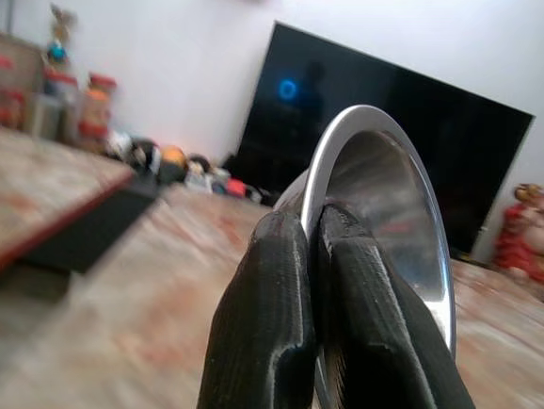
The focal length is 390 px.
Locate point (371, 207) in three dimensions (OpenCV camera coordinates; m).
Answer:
(0.048, 0.002, 0.184)

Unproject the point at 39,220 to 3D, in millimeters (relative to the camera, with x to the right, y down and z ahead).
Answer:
(-302, 20, 495)

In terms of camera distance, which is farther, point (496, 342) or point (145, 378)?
point (496, 342)

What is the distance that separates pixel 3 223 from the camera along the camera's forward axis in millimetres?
456

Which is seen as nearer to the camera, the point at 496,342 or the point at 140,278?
the point at 140,278

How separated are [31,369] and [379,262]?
0.980 ft

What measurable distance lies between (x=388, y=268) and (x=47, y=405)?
0.275m

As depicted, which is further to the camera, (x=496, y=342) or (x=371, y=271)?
(x=496, y=342)

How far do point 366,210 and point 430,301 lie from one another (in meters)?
0.054

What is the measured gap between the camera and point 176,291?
43.5cm

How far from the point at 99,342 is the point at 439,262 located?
27.7cm

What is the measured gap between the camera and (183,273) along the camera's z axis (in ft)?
1.569

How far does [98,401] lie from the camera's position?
0.868 ft

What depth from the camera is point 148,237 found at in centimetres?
54.8

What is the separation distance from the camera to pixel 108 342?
1.064 ft

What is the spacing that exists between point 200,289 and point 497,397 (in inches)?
14.02

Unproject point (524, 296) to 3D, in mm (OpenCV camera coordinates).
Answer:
(578, 210, 864)

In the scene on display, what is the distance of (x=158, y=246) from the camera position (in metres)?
0.531

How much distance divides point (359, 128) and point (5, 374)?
289 mm

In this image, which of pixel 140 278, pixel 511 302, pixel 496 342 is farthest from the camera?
pixel 511 302

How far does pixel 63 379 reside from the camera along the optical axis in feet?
0.899

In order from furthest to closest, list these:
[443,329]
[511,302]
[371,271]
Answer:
[511,302]
[443,329]
[371,271]

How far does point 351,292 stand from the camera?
0.209ft
